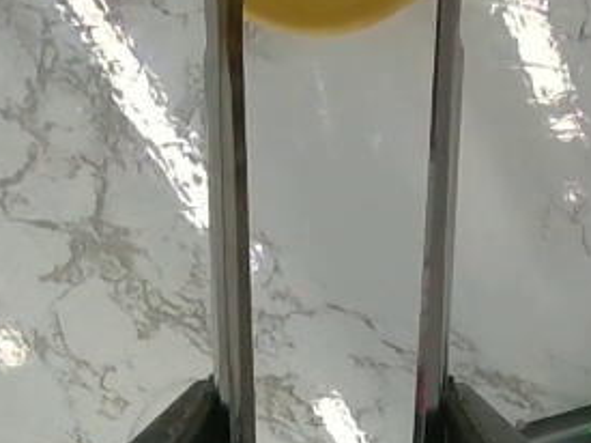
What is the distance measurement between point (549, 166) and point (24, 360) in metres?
0.177

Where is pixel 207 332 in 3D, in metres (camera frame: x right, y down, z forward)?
(-0.028, 0.035, 0.267)

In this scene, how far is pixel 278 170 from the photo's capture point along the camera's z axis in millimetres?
239

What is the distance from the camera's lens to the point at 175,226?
25.0 centimetres

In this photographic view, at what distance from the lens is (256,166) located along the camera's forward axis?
239 mm

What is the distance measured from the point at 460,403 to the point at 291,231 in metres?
0.126

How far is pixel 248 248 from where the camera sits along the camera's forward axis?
247 mm

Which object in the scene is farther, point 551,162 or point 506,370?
point 506,370

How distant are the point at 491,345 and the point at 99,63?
143mm

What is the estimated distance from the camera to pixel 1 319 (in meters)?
0.271

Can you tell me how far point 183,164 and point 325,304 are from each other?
61 mm

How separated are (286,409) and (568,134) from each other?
0.128 meters

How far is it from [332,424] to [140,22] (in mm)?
144

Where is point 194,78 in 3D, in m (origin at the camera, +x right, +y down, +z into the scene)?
(-0.026, -0.038, 0.228)

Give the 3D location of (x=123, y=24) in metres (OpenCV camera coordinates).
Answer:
(-0.044, -0.050, 0.223)

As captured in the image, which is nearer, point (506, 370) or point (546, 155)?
point (546, 155)

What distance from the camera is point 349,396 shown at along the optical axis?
0.276m

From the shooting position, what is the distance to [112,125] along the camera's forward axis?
0.236 m

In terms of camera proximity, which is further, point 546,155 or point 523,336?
point 523,336

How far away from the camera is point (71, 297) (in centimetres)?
26.5

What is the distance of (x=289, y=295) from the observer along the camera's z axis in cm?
25.9
